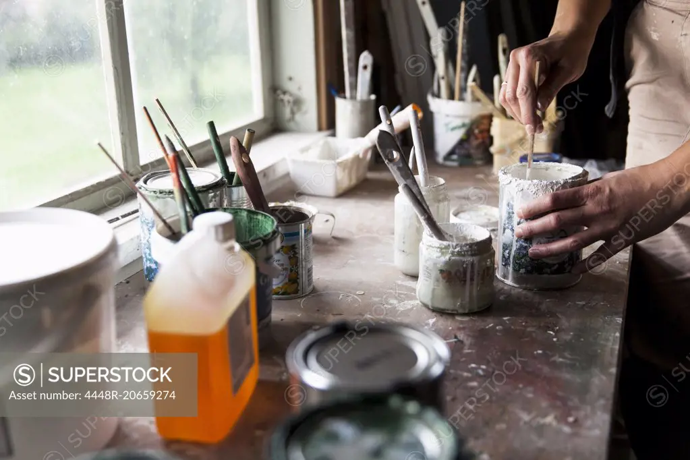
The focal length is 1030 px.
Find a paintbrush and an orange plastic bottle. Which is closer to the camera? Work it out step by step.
Paintbrush: pixel (532, 133), depth ~ 108.9 cm
Orange plastic bottle: pixel (208, 326), depth ~ 79.3 cm
Comparison: 79.3 < 108.9
Closer to the camera: orange plastic bottle
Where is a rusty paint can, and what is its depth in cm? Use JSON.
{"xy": [295, 249], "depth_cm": 102.1}
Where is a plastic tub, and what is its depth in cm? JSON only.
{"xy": [330, 166], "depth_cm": 136.9}
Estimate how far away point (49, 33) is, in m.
1.08
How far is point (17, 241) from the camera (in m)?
0.81
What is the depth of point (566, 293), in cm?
104.9
